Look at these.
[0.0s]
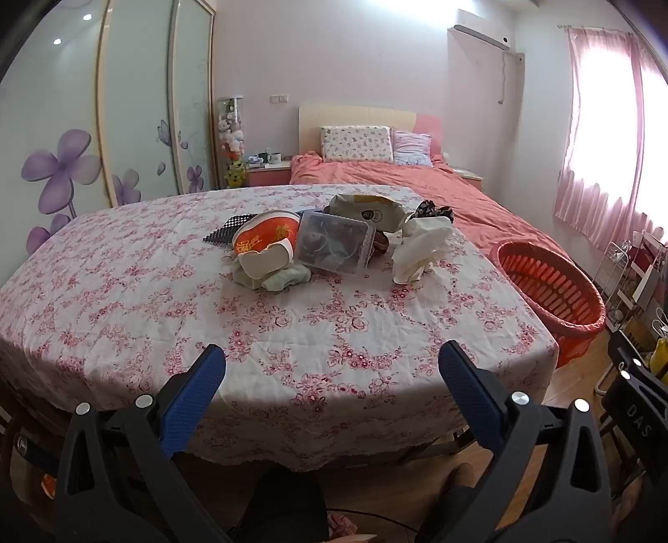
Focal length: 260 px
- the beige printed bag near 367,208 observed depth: 34.3 cm
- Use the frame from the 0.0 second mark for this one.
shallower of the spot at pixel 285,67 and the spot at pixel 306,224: the spot at pixel 306,224
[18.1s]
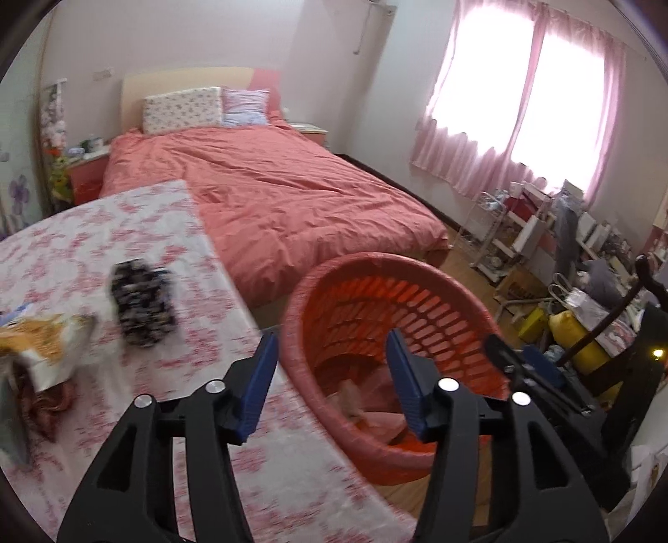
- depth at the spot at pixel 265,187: 100.5 cm
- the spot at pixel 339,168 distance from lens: 138.1 cm
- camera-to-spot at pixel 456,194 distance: 219.8 cm
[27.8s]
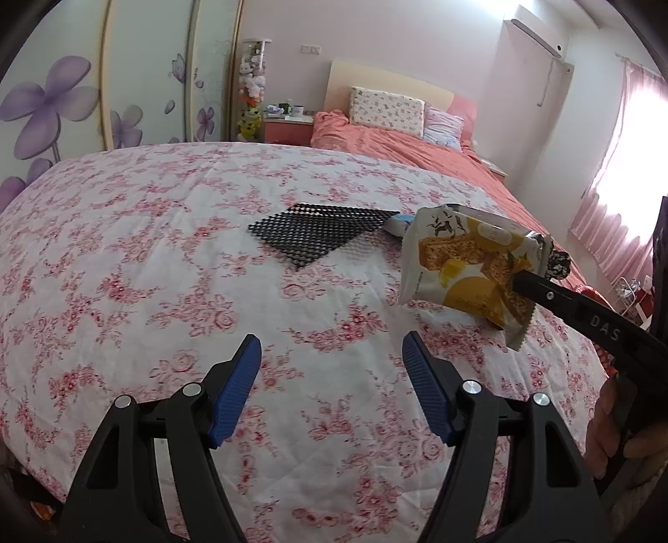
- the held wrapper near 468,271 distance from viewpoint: 17.7 cm
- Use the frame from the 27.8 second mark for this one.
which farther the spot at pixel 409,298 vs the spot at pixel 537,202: the spot at pixel 537,202
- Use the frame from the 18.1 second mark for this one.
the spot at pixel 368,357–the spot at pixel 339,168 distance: 117.6 cm
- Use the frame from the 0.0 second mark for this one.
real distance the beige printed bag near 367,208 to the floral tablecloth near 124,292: 36.2 cm
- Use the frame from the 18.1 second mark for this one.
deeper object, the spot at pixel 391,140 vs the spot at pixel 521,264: the spot at pixel 391,140
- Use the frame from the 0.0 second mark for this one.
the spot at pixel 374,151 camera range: 219.4 cm
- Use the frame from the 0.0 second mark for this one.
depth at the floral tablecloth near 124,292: 27.1 cm
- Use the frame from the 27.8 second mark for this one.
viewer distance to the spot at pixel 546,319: 23.3 cm
